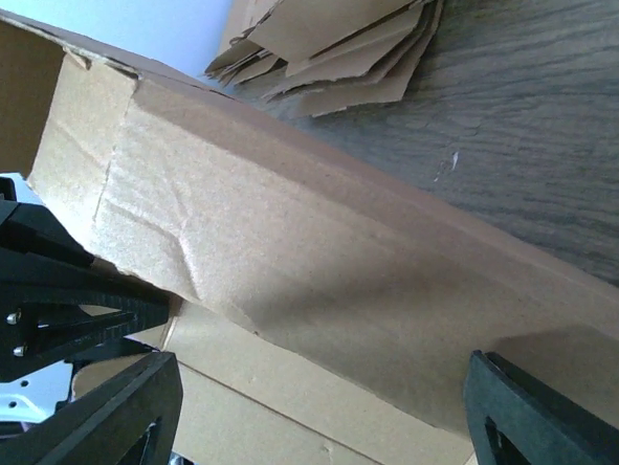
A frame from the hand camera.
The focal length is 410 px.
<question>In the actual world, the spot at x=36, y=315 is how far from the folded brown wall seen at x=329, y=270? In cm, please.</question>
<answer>16.1 centimeters</answer>
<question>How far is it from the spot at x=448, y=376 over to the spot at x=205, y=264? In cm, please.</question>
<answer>6.8 centimeters</answer>
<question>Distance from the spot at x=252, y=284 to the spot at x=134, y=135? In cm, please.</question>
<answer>4.8 centimeters</answer>
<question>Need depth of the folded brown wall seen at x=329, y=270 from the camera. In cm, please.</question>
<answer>10.1 centimeters</answer>
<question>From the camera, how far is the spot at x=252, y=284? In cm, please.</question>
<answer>10.7 centimeters</answer>
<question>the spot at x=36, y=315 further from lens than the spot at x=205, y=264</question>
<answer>yes</answer>
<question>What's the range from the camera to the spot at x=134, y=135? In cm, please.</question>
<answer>10.3 centimeters</answer>
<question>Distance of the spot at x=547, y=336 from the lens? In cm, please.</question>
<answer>9.3 centimeters</answer>
